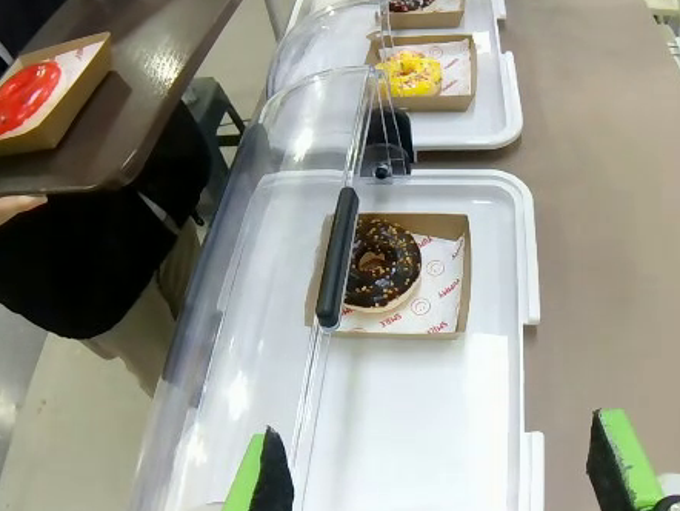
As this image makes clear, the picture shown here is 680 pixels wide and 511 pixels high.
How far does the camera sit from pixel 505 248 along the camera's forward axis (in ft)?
1.71

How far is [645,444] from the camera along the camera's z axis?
15.71 inches

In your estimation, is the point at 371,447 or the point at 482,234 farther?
the point at 482,234

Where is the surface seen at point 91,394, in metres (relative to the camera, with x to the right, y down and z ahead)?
(-0.759, 0.413, 1.544)

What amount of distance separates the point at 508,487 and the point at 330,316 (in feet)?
0.72

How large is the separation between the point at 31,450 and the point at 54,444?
0.314 feet

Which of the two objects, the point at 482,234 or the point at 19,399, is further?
the point at 19,399

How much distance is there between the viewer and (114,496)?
52.82 inches

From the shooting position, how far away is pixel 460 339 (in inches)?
18.75

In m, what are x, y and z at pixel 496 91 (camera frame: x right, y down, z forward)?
(0.191, -0.205, 0.654)

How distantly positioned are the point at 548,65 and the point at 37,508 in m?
1.66

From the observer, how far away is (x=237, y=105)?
2.28 metres

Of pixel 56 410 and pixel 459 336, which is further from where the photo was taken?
pixel 56 410

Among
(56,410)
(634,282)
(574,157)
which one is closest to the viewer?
(634,282)

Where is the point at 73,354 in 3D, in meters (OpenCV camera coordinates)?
(-0.866, 0.312, 1.644)

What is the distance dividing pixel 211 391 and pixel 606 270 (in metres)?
0.39

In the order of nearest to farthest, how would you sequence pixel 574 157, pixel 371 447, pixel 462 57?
pixel 371 447 < pixel 574 157 < pixel 462 57

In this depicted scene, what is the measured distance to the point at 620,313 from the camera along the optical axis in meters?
0.47

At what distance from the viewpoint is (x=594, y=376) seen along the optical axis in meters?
0.44

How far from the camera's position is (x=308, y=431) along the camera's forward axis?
0.45 metres

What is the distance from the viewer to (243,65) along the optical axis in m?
2.46

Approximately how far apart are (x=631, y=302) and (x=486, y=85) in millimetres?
335

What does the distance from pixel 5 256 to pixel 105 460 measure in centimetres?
108.8
